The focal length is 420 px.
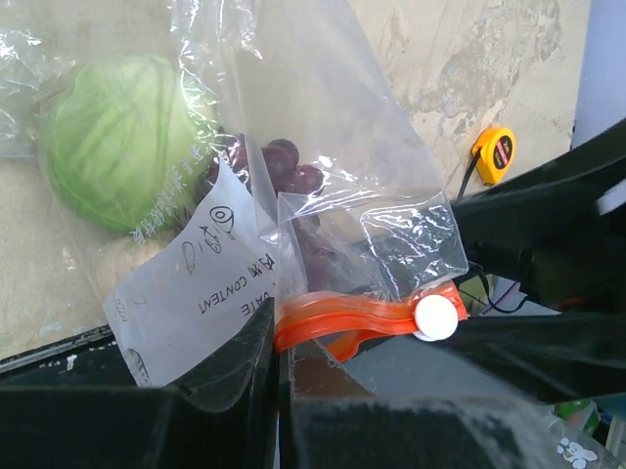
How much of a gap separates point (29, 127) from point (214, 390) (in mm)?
239

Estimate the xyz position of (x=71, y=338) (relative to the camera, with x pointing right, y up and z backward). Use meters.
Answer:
(-0.162, -0.070, -0.278)

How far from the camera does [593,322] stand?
166mm

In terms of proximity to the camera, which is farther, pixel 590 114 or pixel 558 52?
pixel 590 114

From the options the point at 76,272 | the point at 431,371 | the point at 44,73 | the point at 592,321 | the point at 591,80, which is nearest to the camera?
the point at 592,321

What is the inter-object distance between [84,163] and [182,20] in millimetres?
126

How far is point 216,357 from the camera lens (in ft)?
0.295

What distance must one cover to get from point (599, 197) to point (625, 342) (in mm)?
72

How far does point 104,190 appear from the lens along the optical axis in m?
0.214

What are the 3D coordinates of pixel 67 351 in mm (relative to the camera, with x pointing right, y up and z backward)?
(-165, -78, -277)

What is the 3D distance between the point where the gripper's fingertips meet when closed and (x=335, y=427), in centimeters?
11.8

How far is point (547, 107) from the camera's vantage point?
0.580 metres

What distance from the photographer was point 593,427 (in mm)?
901

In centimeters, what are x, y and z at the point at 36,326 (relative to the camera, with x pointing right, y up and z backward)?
(-17.7, -5.9, -26.4)

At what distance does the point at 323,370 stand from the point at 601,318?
0.138m

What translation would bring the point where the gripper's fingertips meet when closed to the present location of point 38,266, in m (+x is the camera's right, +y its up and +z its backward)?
(-0.160, 0.005, -0.109)

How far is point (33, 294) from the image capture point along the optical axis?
0.259 meters

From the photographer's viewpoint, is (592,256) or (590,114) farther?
(590,114)

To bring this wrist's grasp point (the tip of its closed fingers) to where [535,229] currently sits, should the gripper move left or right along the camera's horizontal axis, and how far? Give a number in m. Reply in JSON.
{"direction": "right", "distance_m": 0.127}

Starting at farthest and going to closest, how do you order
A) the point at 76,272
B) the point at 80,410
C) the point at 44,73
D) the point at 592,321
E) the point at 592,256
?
1. the point at 76,272
2. the point at 44,73
3. the point at 592,256
4. the point at 592,321
5. the point at 80,410

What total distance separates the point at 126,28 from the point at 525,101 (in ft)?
1.583

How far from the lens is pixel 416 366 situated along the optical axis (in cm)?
52.2

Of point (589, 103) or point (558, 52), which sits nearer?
point (558, 52)

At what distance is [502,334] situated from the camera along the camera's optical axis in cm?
18.3

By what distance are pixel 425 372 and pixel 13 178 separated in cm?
48.4

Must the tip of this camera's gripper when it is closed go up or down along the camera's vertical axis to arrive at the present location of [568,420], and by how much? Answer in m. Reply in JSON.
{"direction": "down", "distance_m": 0.348}

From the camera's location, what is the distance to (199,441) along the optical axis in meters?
0.042
